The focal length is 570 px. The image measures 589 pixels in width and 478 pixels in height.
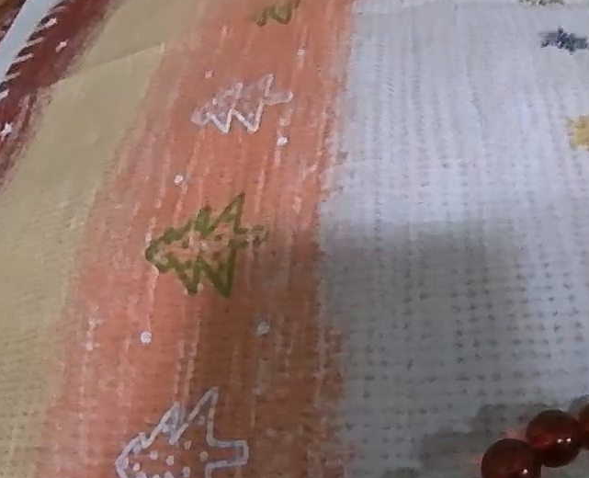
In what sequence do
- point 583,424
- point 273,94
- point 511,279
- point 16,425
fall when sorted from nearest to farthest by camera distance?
point 583,424 < point 511,279 < point 16,425 < point 273,94

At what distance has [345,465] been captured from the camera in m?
0.126

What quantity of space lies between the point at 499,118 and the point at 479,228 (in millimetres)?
53

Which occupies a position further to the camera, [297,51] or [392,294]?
[297,51]

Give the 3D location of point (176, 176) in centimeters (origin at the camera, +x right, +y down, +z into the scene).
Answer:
(-4.6, -2.5, 21.3)

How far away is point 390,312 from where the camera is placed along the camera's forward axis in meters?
0.149

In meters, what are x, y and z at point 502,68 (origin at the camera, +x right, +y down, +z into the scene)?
(0.076, -0.071, 0.208)

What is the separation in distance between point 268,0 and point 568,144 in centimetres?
19.2

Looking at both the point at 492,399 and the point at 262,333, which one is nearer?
the point at 492,399

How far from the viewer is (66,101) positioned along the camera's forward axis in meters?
0.296

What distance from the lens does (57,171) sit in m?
0.249

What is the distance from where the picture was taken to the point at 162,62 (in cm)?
28.3

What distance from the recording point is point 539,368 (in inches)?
4.99

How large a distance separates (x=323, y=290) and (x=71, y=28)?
336 millimetres

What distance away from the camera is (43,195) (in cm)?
24.1

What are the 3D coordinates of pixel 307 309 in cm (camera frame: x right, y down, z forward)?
(0.4, 1.9, 15.8)

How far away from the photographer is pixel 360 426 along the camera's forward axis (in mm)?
131

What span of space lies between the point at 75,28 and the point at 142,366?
1.025 ft

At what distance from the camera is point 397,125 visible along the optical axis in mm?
197

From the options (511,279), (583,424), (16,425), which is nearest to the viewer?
(583,424)

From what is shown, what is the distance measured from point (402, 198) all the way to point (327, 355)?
0.057 m

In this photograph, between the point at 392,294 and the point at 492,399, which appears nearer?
the point at 492,399

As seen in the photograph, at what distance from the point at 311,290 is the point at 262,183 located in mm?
51
